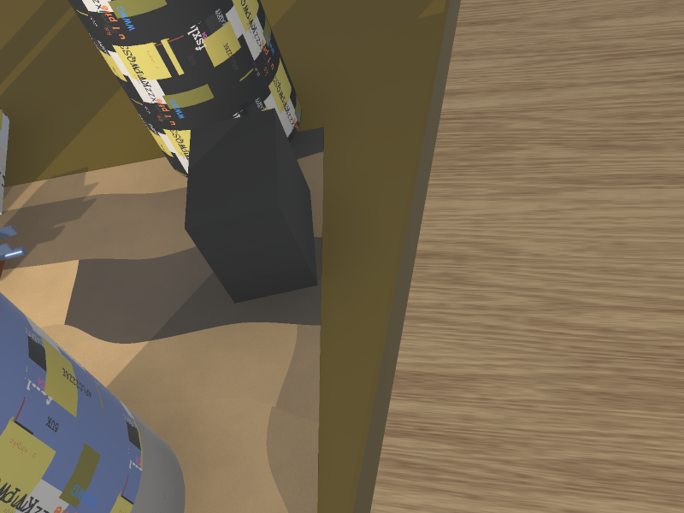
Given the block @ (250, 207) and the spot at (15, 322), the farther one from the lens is the block @ (250, 207).
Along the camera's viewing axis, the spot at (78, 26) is 56.3 centimeters out.
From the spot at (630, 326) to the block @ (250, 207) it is 90.7 centimeters.
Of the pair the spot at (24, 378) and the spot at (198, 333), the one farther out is the spot at (198, 333).
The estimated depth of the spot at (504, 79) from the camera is 145.8 centimeters.
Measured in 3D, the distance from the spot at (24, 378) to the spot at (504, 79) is 135.9 centimeters.
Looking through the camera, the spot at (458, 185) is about 132.7 centimeters away.
